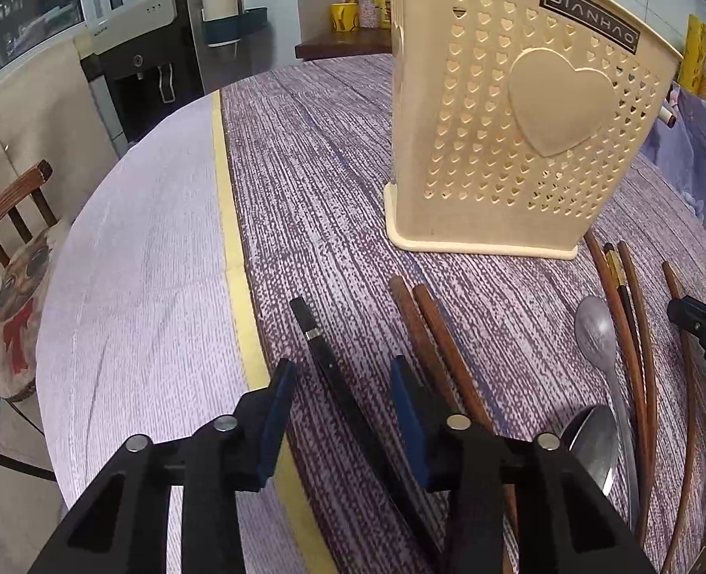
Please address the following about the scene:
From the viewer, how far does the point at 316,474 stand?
0.103 metres

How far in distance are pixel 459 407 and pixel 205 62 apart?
78.5cm

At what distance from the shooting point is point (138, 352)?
0.426 ft

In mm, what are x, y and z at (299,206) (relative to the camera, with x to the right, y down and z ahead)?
(-34, -51, 189)

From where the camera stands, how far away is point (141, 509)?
4.0cm

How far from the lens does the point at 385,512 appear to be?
0.094 metres

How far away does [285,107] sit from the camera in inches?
11.32

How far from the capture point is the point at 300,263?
16.2 centimetres

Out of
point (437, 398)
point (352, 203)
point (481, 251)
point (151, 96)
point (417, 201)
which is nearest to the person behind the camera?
point (437, 398)

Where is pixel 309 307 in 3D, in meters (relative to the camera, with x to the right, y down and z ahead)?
(-0.021, 0.010, 0.148)

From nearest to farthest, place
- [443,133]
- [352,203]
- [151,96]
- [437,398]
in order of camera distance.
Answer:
1. [437,398]
2. [443,133]
3. [352,203]
4. [151,96]

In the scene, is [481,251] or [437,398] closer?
[437,398]

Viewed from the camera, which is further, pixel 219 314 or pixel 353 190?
pixel 353 190

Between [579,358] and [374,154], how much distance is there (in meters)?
0.200

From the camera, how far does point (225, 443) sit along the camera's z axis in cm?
6.5

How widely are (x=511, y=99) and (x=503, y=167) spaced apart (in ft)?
0.117

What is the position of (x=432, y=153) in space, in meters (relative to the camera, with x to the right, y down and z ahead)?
(0.034, -0.056, 0.119)

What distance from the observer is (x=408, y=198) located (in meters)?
0.144

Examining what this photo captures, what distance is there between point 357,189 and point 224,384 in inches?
5.69

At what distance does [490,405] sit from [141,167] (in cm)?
33.9

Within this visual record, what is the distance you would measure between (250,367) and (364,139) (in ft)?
0.677

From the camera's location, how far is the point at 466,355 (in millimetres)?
132
